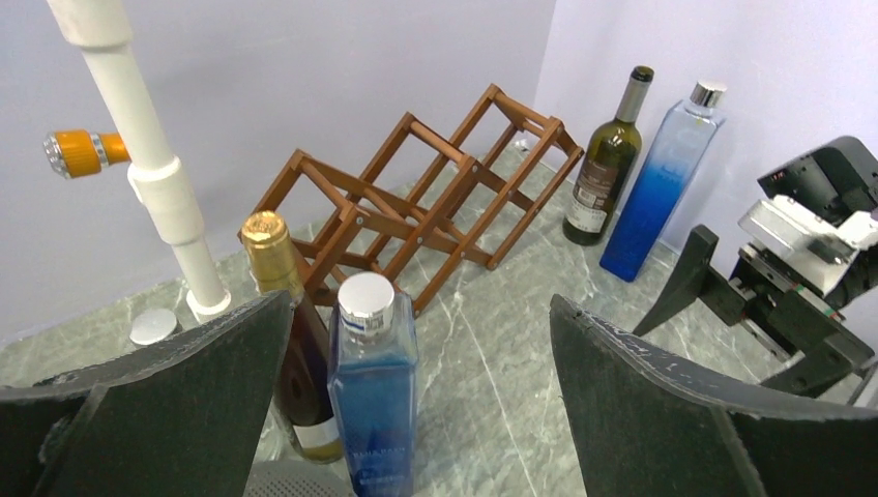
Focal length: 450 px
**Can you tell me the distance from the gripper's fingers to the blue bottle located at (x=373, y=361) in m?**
0.140

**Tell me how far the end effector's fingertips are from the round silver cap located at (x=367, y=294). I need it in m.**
0.124

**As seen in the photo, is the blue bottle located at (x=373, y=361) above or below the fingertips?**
below

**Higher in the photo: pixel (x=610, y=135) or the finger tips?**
pixel (x=610, y=135)

